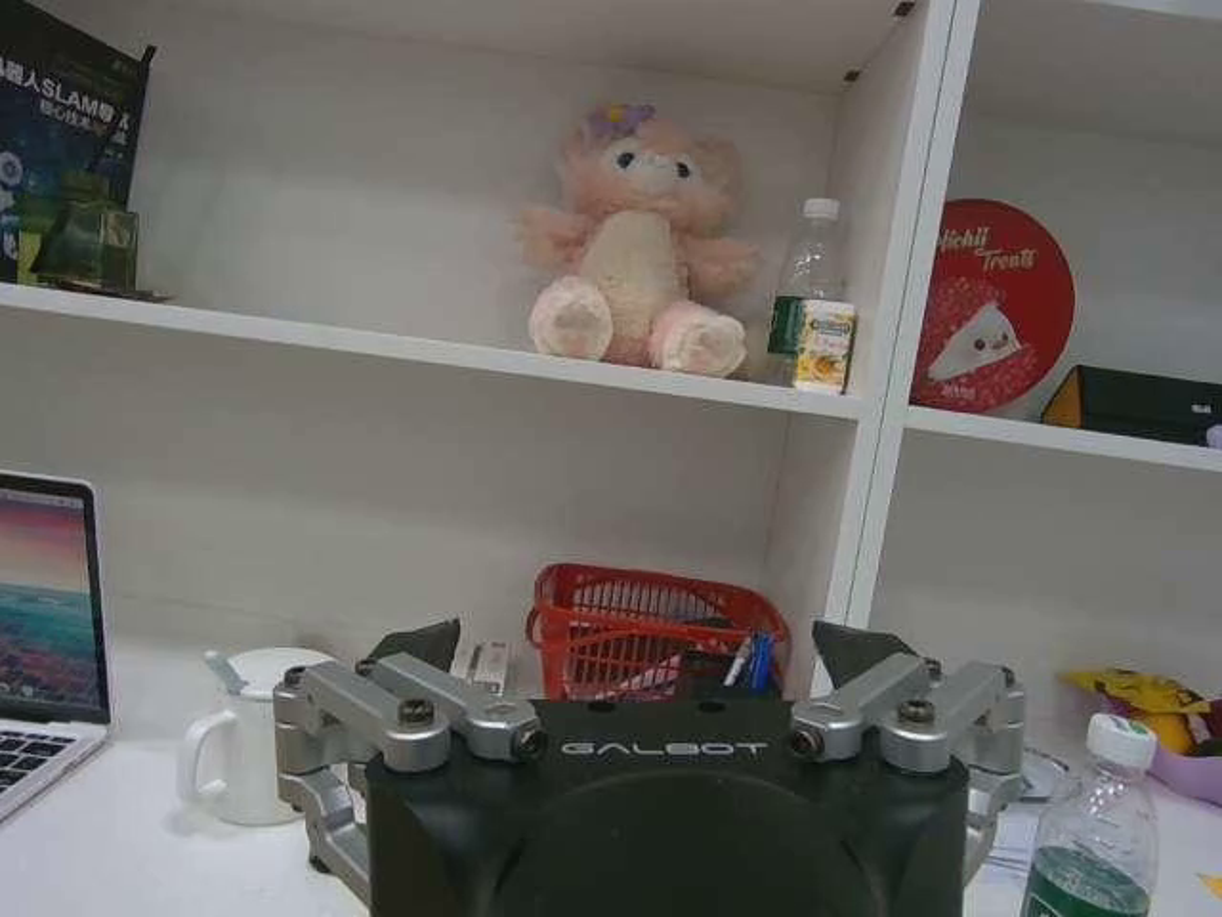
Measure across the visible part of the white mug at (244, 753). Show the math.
Physical size ≈ 12.2 cm
Endpoints: (231, 824), (265, 647)
Size in pixels = √((265 − 231)² + (824 − 647)²) = 180 px
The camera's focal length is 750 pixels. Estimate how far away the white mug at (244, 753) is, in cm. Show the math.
Depth = focal length × physical size / size in pixels = 750 × 12.2 / 180 = 50.8 cm
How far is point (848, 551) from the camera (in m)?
0.631
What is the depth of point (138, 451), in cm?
87.4
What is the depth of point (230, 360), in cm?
86.0
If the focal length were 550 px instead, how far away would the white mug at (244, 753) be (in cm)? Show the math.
Depth = focal length × physical size / size in pixels = 550 × 12.2 / 180 = 37.3 cm
